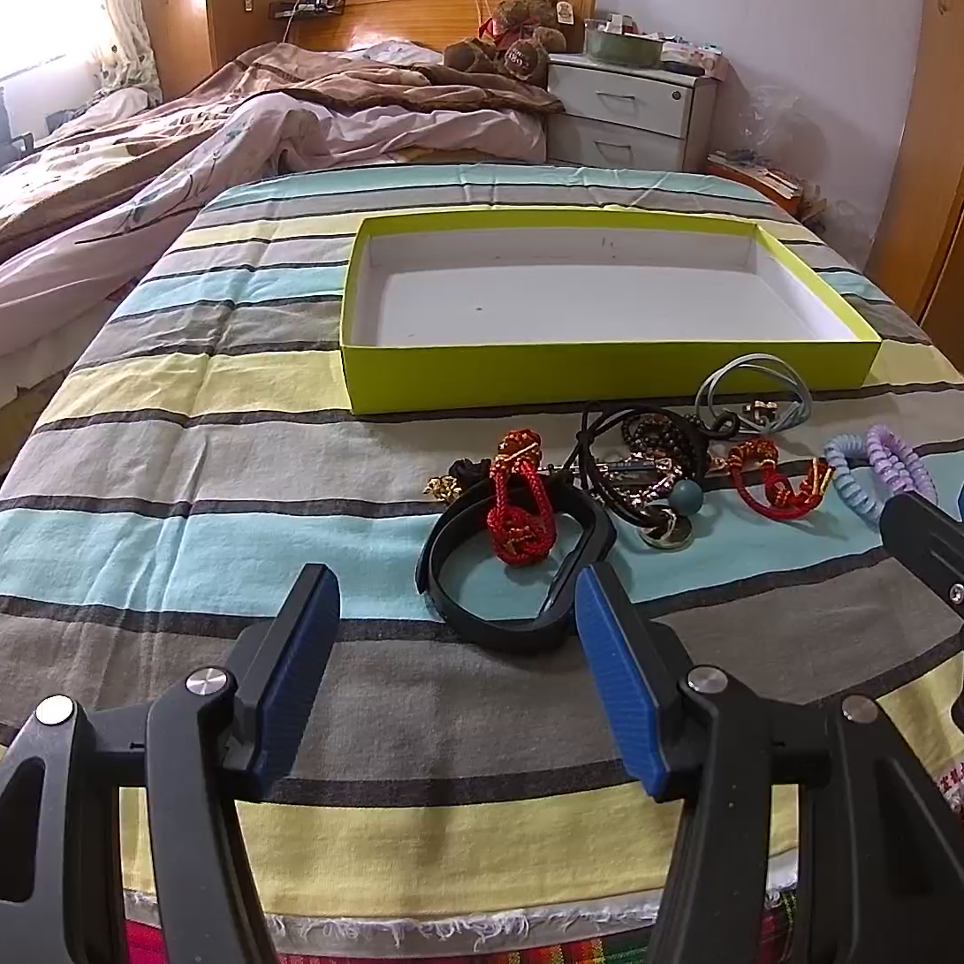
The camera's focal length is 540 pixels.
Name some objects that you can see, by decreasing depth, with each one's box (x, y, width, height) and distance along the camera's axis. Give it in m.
1. white nightstand: [547, 55, 170, 118]; 1.197 m
2. green box: [341, 207, 539, 208]; 0.294 m
3. black cord bracelet: [562, 404, 178, 125]; 0.198 m
4. purple hair tie: [865, 424, 72, 80]; 0.197 m
5. red braided bracelet: [725, 438, 108, 83]; 0.187 m
6. black wristband: [416, 476, 200, 178]; 0.178 m
7. red braided bracelet: [486, 429, 71, 136]; 0.172 m

